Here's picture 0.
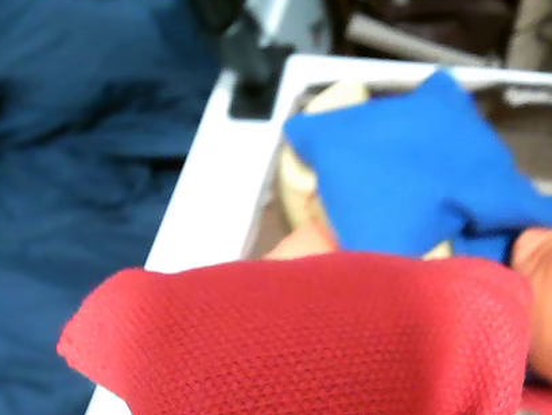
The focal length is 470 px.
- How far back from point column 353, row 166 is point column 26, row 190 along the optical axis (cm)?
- Around 25.2 cm deeper.
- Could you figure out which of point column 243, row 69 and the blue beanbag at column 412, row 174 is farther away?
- That's point column 243, row 69.
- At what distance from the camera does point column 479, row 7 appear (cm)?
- It's roughly 64.7 cm from the lens.
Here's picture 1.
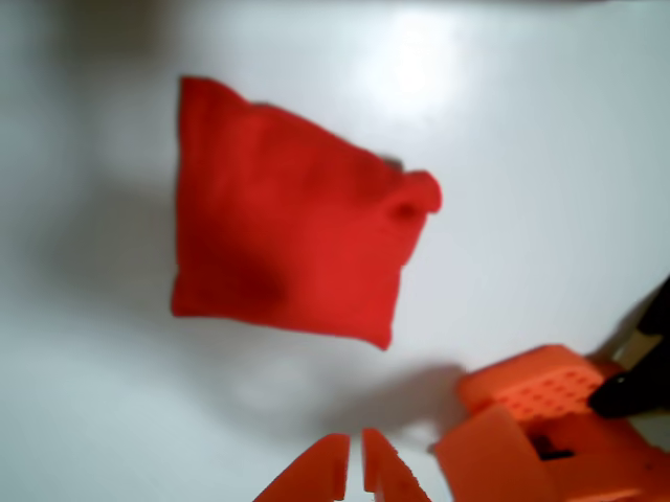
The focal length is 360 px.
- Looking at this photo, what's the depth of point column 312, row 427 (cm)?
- The depth is 23.4 cm.
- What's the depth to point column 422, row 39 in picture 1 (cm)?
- Close to 12.5 cm.
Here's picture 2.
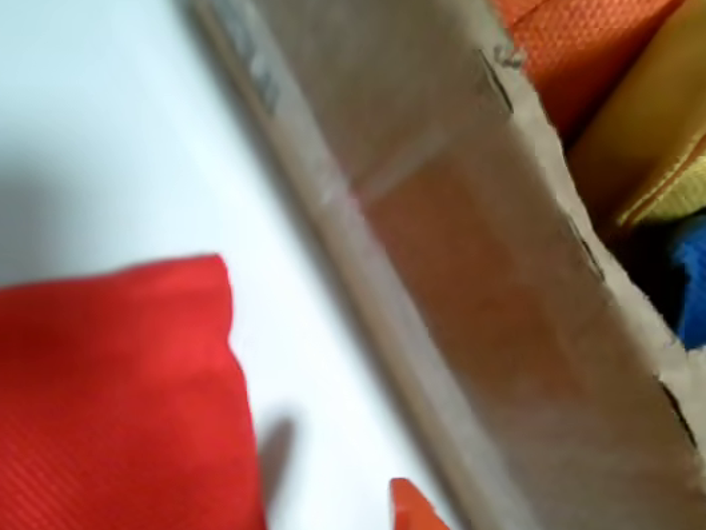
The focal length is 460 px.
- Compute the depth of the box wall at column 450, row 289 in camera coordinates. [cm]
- Looks like 8.0 cm.
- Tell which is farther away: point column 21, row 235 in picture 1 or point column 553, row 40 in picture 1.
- That's point column 21, row 235 in picture 1.
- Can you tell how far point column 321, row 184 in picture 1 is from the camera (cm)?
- It's 13.6 cm away.
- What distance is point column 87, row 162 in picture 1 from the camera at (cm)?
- 13.6 cm.
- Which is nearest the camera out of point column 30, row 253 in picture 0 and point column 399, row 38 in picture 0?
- I'd say point column 30, row 253 in picture 0.
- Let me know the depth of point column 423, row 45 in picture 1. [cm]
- It's about 12.6 cm away.
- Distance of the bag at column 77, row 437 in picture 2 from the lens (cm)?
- It's 8.6 cm away.
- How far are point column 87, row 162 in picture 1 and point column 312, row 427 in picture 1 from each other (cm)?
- I get 19.2 cm.
